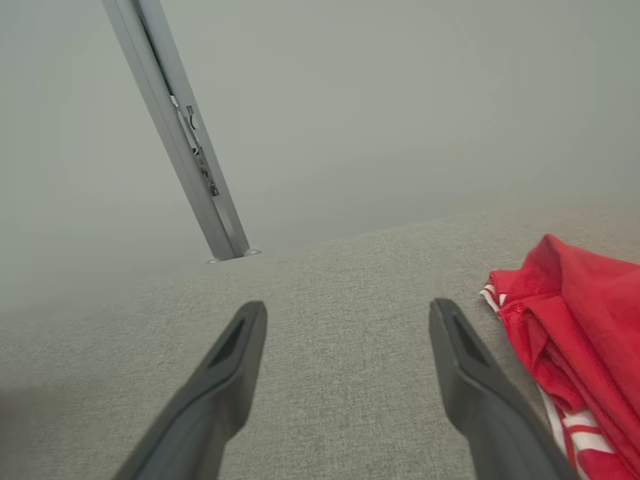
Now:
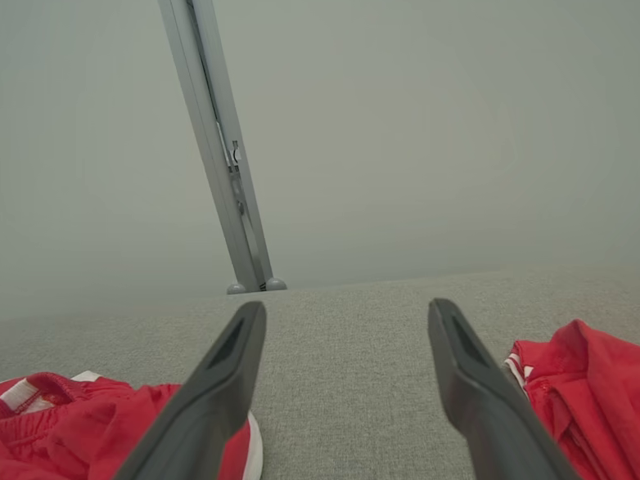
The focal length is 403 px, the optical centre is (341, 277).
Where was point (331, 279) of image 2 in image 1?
[309, 243]
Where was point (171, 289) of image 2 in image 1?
[147, 272]
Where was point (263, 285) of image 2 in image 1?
[239, 256]
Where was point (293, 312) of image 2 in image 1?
[262, 273]
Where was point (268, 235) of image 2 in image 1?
[239, 205]
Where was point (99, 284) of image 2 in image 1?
[72, 274]
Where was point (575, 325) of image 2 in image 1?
[547, 240]
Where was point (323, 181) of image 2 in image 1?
[288, 141]
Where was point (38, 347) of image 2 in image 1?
[2, 338]
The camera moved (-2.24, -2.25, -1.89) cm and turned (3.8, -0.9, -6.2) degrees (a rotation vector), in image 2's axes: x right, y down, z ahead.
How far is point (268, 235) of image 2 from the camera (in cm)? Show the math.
Same point in image 1: (239, 205)
Lens distortion: small
With the camera's turn undone = (239, 205) rotated by (-3.8, 0.9, 6.2) degrees = (254, 222)
Parallax in x = 254 - 268 = -14 px
Pixels from centre = 254 - 341 = -87 px
Depth = (focal length * move right - pixels from centre * move ahead) / parallax = (403 * (-2.24) - (-87) * (-1.89)) / (-14) = (-902.72 - 164.43) / (-14) = -1067.15 / (-14) = 76.2 cm
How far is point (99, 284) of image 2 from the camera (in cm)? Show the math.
Same point in image 1: (72, 274)
Lens distortion: small
With the camera's turn undone = (72, 274) rotated by (-3.8, 0.9, 6.2) degrees = (82, 272)
Parallax in x = 82 - 99 = -17 px
Pixels from centre = 82 - 341 = -259 px
Depth = (focal length * move right - pixels from centre * move ahead) / parallax = (403 * (-2.24) - (-259) * (-1.89)) / (-17) = (-902.72 - 489.51) / (-17) = -1392.23 / (-17) = 81.9 cm
